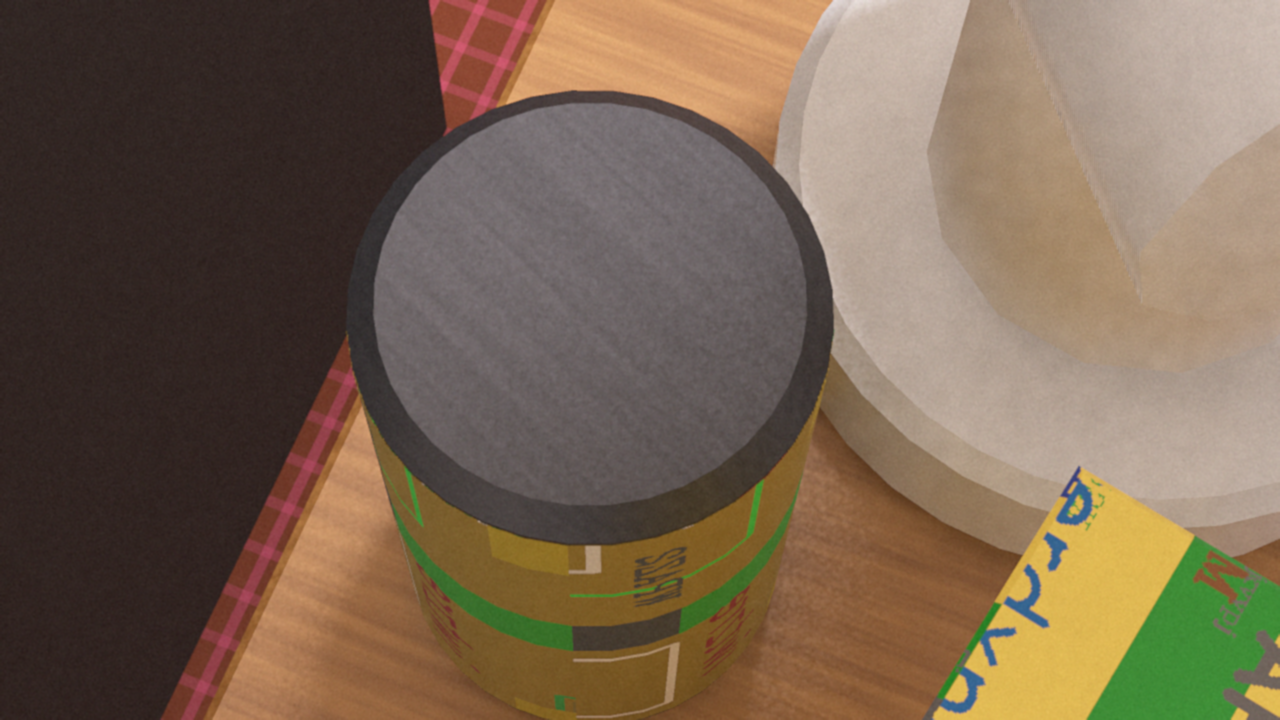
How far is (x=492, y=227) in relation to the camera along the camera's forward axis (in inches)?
12.99

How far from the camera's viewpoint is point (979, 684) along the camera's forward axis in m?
0.240

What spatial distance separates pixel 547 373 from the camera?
32.3 centimetres

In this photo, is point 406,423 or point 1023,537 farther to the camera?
point 1023,537

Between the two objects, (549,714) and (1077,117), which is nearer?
(1077,117)

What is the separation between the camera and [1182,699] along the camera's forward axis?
9.45 inches

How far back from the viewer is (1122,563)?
0.245 meters

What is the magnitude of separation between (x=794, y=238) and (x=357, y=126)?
864mm

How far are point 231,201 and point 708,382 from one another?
733 mm

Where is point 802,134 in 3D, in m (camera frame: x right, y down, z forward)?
(0.029, -0.040, 0.432)

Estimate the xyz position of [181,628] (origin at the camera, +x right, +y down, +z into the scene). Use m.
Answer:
(-0.226, 0.133, 1.207)

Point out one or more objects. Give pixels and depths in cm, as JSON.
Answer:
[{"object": "can", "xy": [591, 394], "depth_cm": 32.2}]

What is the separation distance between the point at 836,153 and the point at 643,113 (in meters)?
0.100

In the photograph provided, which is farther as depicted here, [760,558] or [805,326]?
[760,558]

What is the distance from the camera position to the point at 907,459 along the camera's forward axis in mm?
425

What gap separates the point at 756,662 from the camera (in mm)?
434

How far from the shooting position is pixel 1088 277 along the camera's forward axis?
389 mm

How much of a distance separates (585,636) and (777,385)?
63 mm
